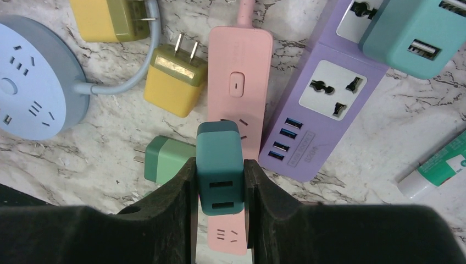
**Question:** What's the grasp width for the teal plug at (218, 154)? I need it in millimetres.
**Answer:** 24 millimetres

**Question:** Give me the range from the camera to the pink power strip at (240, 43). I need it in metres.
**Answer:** 0.158 metres

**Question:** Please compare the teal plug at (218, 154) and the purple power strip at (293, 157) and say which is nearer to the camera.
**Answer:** the teal plug

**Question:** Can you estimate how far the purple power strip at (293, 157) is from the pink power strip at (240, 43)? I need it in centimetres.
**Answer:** 9.4 centimetres

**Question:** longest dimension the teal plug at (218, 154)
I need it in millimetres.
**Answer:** 56 millimetres

